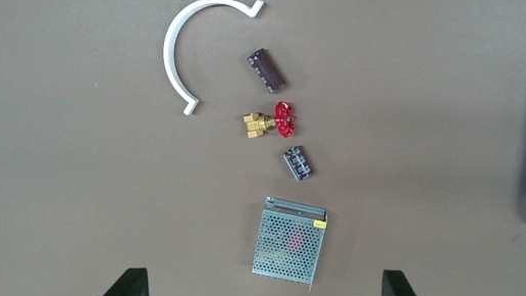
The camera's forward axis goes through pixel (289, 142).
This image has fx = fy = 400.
I'm trying to figure out where the red valve is compared to the tips of the gripper fingers. Can you give me x, y, z in m? The axes follow the camera: x right, y down, z forward. (0.003, -0.097, 0.402)
Estimate the dark brown electrolytic capacitor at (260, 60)'s position minus the fingertip point, component-wise along the camera axes x right, y down, z forward, in m. (-0.031, -0.178, 0.401)
